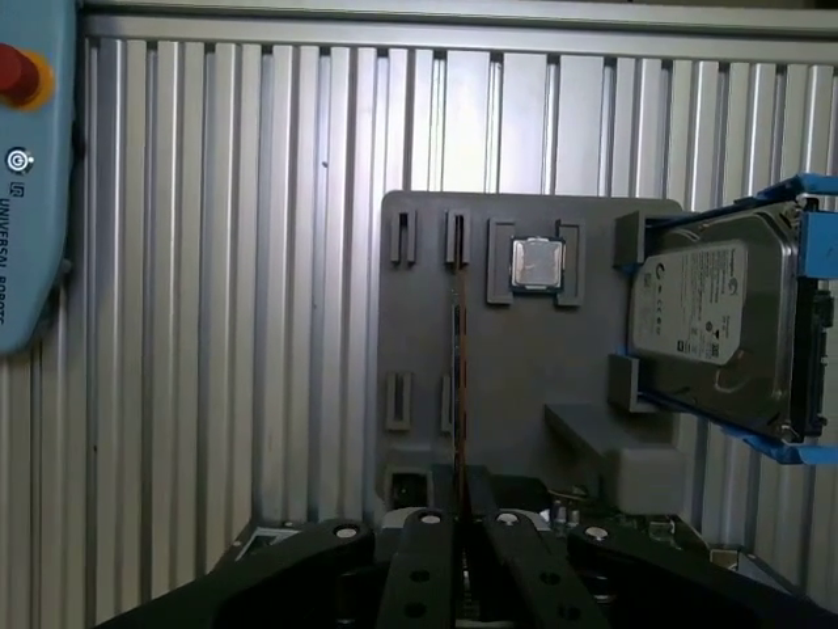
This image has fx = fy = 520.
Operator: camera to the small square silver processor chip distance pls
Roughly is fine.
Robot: About 13 in
